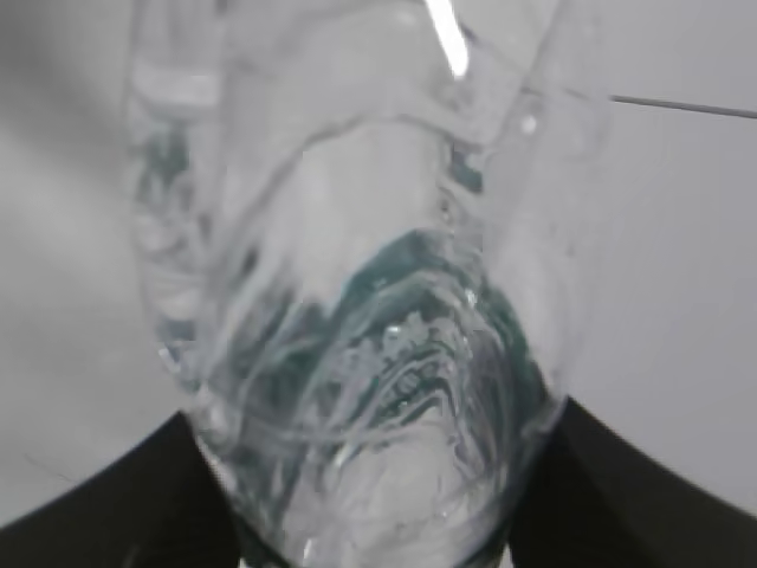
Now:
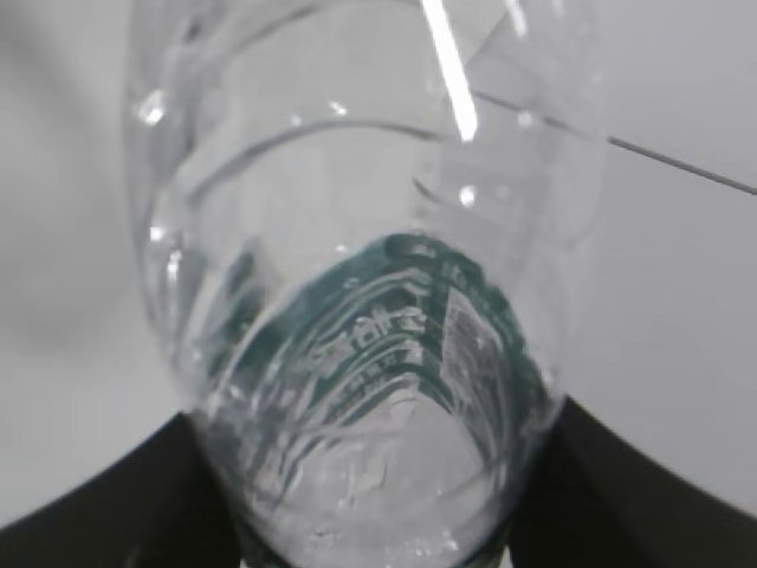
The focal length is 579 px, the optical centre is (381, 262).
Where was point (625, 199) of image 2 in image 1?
[733, 169]
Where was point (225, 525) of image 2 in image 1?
on the gripper
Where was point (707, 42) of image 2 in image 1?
out of view
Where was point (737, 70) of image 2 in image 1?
out of view
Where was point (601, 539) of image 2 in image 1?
on the gripper
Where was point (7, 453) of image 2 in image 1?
hidden
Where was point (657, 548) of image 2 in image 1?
on the gripper
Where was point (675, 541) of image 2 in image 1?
on the gripper
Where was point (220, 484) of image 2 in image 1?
on the gripper
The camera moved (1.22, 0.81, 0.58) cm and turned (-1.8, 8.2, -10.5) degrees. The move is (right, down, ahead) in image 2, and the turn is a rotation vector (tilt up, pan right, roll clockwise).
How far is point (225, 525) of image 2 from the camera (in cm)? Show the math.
Match in image 1: it moves with the camera, so can't triangulate
Depth by eye ≈ 8.9 cm
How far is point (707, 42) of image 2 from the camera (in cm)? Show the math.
Match in image 1: out of view, so can't triangulate
Depth by eye ≈ 41.2 cm
